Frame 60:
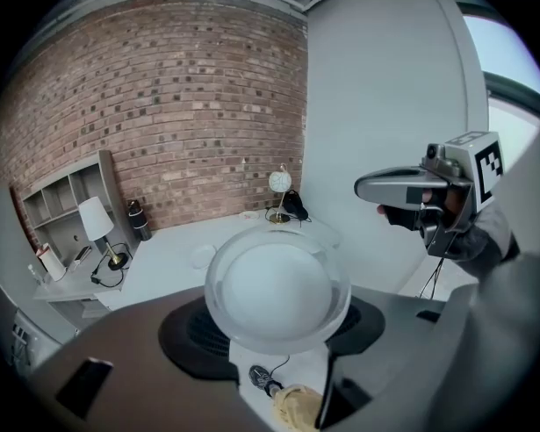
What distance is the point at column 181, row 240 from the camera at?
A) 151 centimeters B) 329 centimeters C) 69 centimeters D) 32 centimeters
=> C)
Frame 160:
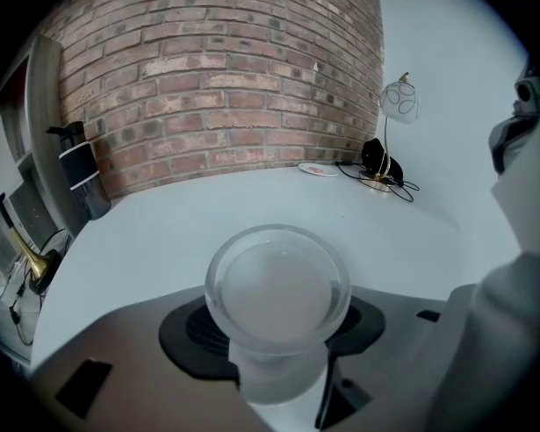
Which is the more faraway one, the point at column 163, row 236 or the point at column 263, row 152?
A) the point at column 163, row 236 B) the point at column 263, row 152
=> B)
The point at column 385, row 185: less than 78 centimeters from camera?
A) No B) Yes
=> B)
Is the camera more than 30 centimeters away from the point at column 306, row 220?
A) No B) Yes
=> A)
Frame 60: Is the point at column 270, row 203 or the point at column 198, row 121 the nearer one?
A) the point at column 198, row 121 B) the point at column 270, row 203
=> A)
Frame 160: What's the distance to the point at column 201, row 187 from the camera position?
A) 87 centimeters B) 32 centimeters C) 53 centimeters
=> B)
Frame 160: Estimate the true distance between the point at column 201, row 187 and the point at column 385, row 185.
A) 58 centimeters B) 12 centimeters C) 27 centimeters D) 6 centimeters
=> A)
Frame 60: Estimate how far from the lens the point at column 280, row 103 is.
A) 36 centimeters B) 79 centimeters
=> B)
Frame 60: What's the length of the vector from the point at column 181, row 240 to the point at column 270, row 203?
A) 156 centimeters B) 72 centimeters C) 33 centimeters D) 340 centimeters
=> B)
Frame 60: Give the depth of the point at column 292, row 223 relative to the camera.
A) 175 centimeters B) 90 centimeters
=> B)
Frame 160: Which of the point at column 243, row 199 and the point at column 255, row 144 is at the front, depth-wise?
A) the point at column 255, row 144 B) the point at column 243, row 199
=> B)
